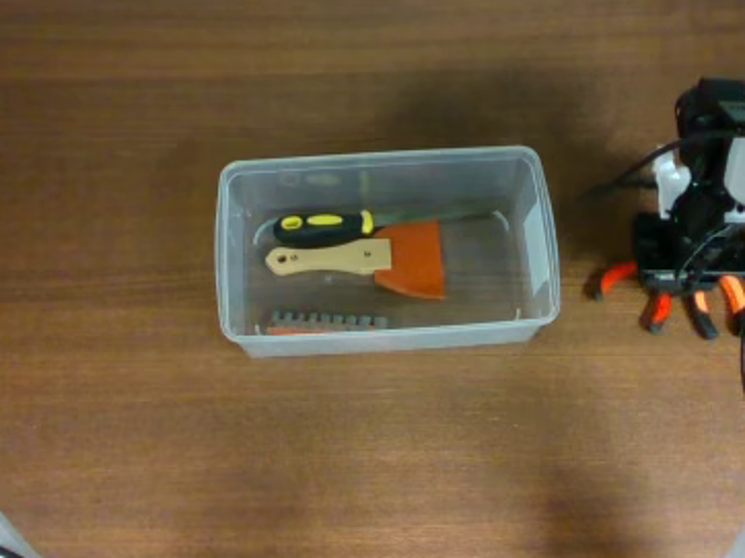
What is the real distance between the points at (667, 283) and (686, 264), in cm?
2.6
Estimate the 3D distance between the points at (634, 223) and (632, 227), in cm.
0.6
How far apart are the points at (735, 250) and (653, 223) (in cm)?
7.8
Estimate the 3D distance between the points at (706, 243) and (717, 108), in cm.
13.9
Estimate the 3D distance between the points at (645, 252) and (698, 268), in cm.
4.9
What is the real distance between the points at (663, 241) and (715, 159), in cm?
15.2
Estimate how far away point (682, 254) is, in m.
0.842
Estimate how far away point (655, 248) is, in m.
0.866
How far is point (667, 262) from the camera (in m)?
0.858
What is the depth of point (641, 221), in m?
0.879
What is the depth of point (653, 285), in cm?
86.9
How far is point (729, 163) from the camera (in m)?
0.702
